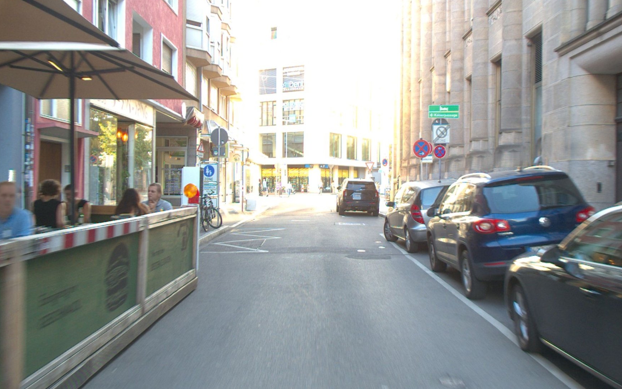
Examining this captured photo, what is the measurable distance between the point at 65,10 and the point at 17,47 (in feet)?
4.49

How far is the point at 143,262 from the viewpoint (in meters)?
6.05

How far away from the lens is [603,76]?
1175cm

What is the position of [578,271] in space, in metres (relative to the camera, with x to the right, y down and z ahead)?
(2.02, 0.56, 4.33)

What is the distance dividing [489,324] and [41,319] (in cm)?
465

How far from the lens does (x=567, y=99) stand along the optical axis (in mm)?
12284

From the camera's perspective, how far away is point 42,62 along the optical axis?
690 cm

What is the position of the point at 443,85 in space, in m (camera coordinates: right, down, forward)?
(6.20, -4.90, 26.89)

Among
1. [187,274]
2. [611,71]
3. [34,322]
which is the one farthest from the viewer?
[611,71]

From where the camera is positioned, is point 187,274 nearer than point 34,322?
No

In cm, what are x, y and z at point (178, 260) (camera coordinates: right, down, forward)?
(-174, 83, 768)

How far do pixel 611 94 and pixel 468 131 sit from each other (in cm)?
1163

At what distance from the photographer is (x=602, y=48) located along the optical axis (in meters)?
10.9

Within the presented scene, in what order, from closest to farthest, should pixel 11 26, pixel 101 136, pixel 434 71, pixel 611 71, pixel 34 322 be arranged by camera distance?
pixel 34 322 → pixel 11 26 → pixel 611 71 → pixel 101 136 → pixel 434 71

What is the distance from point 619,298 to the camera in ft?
12.1

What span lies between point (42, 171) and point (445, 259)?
891cm

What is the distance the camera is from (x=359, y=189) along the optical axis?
2744 cm

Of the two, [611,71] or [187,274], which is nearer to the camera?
[187,274]

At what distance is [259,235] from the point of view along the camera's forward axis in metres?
17.4

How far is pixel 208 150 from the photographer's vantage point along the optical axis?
3111cm

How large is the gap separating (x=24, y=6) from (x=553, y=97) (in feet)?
37.8

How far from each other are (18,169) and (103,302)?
755cm

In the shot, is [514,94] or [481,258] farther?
[514,94]
